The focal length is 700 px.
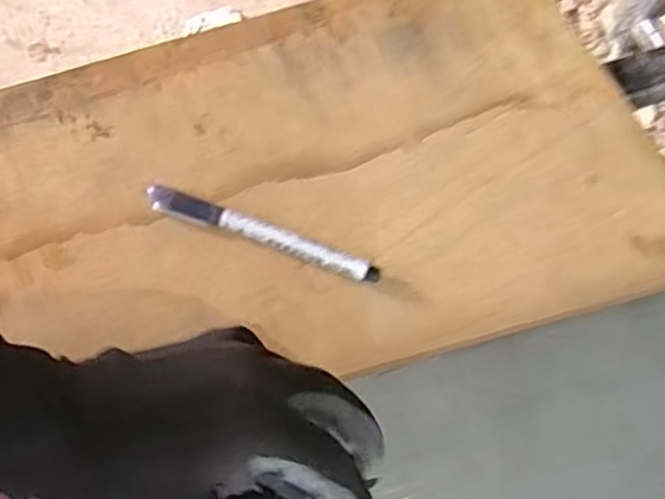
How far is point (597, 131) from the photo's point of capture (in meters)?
0.456

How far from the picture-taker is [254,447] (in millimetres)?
256

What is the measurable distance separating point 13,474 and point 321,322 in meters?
0.181

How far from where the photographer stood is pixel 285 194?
40.6 cm

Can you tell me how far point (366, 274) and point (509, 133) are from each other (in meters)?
0.135

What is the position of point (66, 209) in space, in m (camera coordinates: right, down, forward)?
(-0.151, -0.023, 0.384)

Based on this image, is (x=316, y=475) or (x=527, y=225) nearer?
(x=316, y=475)

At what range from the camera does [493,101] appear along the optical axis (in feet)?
1.481

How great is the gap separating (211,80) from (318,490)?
264 mm

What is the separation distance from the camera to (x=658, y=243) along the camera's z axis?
16.90 inches

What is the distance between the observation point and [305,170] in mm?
414

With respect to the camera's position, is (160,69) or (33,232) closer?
(33,232)

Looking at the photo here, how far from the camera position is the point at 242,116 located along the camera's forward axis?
42.3 centimetres

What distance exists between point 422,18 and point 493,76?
62 millimetres

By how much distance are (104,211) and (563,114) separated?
28.5 centimetres

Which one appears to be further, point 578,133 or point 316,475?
point 578,133

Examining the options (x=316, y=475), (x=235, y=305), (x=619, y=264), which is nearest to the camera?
(x=316, y=475)

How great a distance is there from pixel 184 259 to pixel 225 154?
0.072 m

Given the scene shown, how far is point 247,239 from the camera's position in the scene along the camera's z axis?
386mm

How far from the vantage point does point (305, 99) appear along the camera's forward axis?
0.432 metres

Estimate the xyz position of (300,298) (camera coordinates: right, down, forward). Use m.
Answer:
(-0.018, 0.027, 0.383)

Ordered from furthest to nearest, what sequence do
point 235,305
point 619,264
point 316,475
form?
point 619,264, point 235,305, point 316,475

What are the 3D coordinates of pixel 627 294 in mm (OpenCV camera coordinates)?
(161, 25, 411)
